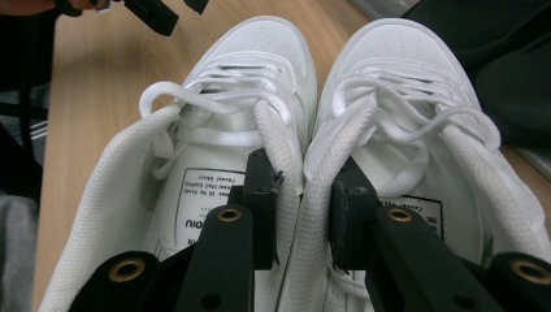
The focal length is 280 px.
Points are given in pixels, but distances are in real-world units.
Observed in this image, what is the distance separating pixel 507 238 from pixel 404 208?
0.032 m

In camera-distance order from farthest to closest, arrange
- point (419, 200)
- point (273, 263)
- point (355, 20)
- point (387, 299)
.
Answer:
1. point (355, 20)
2. point (419, 200)
3. point (273, 263)
4. point (387, 299)

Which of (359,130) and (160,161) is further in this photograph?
(160,161)

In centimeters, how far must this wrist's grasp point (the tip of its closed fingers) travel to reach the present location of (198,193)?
4.7

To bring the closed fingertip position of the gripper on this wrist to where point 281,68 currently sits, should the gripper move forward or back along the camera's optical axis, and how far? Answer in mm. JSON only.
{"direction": "forward", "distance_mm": 49}

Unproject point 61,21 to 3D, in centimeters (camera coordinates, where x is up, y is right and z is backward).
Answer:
(19.7, -31.2, -41.1)

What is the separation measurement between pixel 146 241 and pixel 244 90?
82mm

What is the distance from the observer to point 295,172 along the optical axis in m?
0.095

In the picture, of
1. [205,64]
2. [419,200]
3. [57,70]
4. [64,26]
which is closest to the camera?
[419,200]

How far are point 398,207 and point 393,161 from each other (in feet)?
0.175

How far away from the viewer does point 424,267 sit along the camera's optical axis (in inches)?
2.17

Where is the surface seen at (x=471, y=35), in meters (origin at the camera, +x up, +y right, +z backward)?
(0.101, 0.166, -0.237)

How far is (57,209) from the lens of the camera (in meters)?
0.251

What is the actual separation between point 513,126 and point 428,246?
0.633 feet

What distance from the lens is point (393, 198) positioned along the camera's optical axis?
119mm

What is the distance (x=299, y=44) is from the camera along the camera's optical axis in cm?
18.7

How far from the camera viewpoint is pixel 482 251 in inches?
3.52

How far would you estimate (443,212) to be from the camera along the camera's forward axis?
0.106 metres

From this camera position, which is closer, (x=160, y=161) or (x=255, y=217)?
(x=255, y=217)

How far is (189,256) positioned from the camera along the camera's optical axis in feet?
0.227

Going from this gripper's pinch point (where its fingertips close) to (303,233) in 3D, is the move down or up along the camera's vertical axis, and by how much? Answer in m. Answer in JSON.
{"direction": "down", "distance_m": 0.018}

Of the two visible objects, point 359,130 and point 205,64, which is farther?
point 205,64

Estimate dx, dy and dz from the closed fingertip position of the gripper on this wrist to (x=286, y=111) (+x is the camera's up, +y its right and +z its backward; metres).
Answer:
(0.025, -0.004, -0.004)

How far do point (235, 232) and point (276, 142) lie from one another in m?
0.039

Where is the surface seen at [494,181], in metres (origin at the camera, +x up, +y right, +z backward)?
(-0.008, 0.065, -0.083)

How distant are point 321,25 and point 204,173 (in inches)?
10.44

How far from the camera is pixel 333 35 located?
31.4 cm
